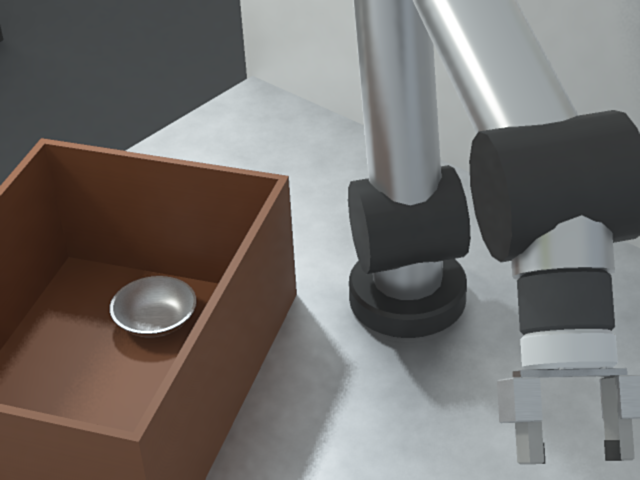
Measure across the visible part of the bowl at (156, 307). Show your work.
True size ≈ 9.5 cm
Edges: (110, 307), (194, 307)
Apparent size = 194 - 110 = 84 px
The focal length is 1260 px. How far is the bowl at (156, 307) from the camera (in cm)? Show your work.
Distance from the camera = focal length * true size / apparent size = 1260 * 9.5 / 84 = 142.5 cm
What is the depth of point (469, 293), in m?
1.457
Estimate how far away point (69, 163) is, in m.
1.440
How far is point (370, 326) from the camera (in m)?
1.409
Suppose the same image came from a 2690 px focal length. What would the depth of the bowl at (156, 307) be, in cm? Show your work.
Distance from the camera = focal length * true size / apparent size = 2690 * 9.5 / 84 = 304.2 cm
